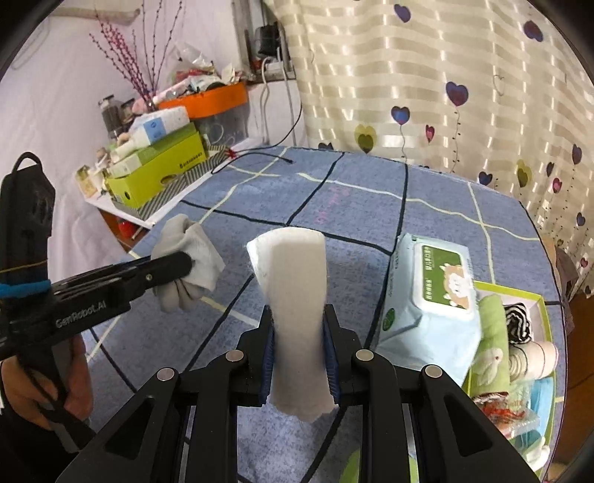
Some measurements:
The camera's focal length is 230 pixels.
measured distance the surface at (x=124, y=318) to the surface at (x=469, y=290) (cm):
43.0
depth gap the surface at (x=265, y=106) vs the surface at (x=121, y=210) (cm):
14.5
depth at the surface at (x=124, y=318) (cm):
25.9
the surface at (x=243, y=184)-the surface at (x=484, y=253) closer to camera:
surface at (x=484, y=253)
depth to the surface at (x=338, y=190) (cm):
41.6
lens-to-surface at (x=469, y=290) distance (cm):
16.7
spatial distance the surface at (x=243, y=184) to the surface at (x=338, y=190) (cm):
19.9
